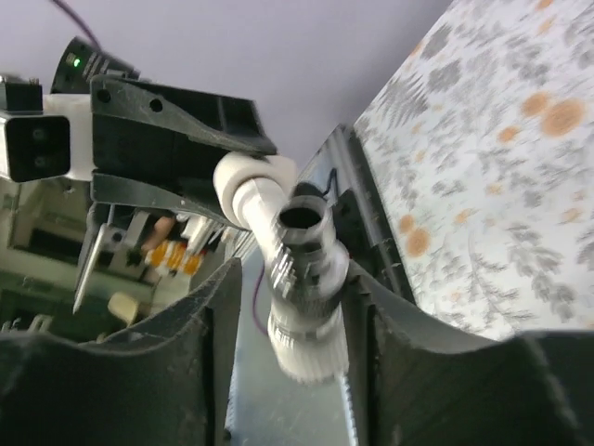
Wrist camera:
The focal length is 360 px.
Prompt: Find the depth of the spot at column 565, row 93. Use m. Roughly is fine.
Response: 0.36 meters

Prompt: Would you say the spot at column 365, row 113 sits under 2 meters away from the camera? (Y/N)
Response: Y

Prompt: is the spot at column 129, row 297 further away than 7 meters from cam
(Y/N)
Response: N

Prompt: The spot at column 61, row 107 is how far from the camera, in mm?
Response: 236 millimeters

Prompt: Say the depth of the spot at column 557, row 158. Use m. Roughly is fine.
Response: 0.35 meters

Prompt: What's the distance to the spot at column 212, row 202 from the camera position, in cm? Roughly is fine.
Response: 22 centimeters

